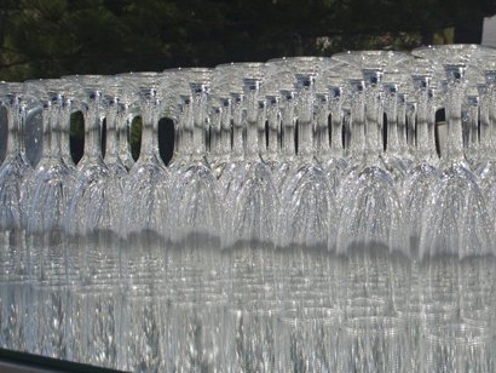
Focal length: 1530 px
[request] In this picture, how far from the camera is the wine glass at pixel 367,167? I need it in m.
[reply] 1.464 m
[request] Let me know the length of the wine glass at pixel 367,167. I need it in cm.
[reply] 18.5 cm
